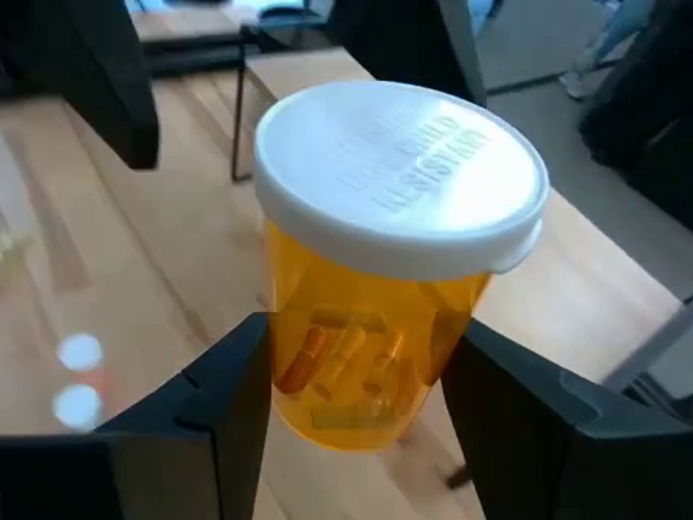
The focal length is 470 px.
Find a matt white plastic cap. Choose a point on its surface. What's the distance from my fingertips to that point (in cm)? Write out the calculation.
Where the fingertips would meet: pixel (368, 336), depth ≈ 10.9 cm
Matt white plastic cap: pixel (403, 182), depth ≈ 6.2 cm
Forward = object depth - fingertip depth = 6.2 - 10.9 = -4.7 cm
Right of the fingertips ≈ 0.0 cm
Down from the fingertips ≈ -2.8 cm
Straight-line distance = sqrt(forward^2 + right^2 + down^2) = sqrt((-4.7)^2 + 0.0^2 + (-2.8)^2) = 5.5 cm
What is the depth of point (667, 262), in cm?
207.9
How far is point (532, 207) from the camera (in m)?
0.061
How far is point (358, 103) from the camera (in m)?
0.079
